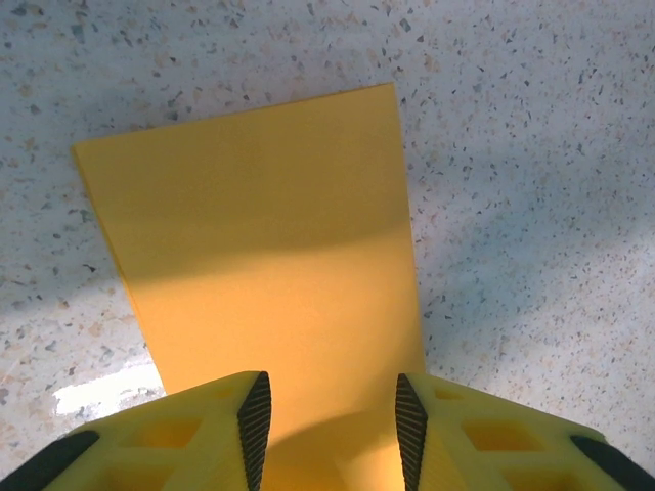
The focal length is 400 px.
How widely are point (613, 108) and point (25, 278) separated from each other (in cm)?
25.2

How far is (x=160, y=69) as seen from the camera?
4.34 inches

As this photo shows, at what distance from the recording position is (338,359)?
0.518 feet

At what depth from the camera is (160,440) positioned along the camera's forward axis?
7.0 centimetres

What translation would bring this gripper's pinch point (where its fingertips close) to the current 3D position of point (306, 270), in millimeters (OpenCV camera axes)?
(-9, -25, 50)

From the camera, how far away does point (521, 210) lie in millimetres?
183

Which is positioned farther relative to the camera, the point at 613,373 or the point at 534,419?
the point at 613,373

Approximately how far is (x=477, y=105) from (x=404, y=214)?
53 millimetres

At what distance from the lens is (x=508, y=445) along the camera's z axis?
2.68 inches

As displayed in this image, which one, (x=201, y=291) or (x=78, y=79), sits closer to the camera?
(x=78, y=79)

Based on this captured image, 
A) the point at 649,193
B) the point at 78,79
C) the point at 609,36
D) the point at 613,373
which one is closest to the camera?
the point at 78,79

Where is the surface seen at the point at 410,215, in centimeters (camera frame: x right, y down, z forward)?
(3.3, -1.2, 15.7)

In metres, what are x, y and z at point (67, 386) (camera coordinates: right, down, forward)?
(-0.078, 0.043, 0.119)

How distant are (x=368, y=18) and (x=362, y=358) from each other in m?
0.126

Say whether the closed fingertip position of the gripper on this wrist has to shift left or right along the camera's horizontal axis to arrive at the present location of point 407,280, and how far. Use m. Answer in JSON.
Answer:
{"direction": "right", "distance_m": 0.032}

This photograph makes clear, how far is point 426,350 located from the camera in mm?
178

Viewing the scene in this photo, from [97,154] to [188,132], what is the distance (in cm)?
2.5

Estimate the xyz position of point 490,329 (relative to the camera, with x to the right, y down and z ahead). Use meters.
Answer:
(0.079, 0.041, 0.193)

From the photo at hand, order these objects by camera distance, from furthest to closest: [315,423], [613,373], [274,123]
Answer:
[613,373] → [315,423] → [274,123]

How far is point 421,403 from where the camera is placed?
72 mm

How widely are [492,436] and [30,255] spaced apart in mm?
120

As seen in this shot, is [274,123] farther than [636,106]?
No

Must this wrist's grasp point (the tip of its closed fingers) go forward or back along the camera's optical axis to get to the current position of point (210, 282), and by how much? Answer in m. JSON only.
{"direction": "forward", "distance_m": 0.037}

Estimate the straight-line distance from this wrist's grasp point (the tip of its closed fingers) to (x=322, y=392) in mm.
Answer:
70

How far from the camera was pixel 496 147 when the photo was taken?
0.553ft

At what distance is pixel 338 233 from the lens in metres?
0.145

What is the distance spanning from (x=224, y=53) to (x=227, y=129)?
0.071 feet
